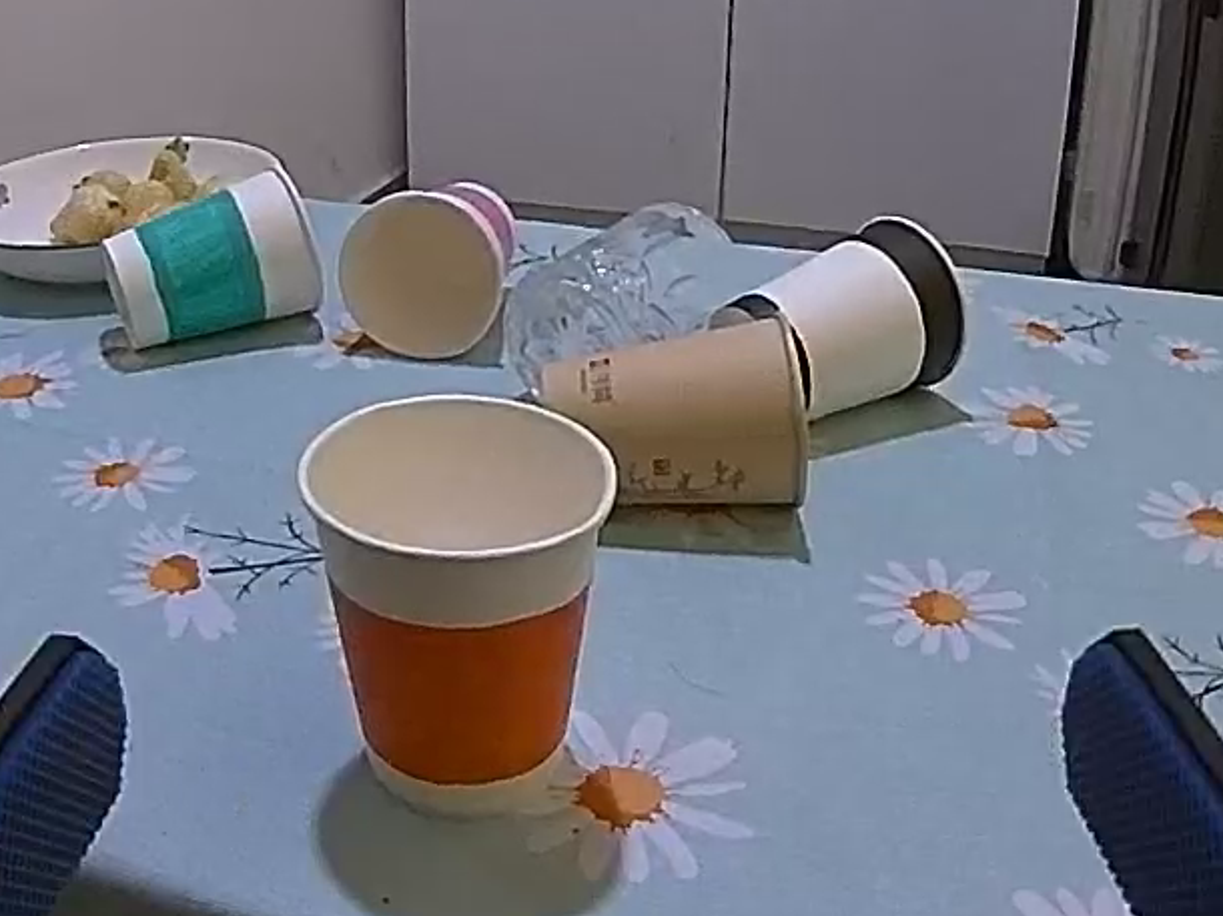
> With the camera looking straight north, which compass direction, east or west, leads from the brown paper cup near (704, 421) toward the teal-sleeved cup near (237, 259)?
west
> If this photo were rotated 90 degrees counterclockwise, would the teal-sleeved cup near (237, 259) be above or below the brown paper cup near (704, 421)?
below
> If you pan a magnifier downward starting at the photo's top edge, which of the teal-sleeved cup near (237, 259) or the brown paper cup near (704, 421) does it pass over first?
the teal-sleeved cup
